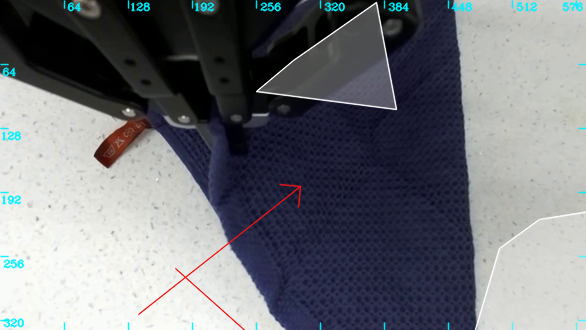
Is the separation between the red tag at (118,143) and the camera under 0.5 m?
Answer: Yes.
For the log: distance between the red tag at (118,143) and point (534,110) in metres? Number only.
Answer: 0.313
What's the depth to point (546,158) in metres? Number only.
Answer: 0.260
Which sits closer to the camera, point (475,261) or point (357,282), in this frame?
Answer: point (357,282)
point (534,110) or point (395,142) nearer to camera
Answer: point (395,142)
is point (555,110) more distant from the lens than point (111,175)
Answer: Yes.
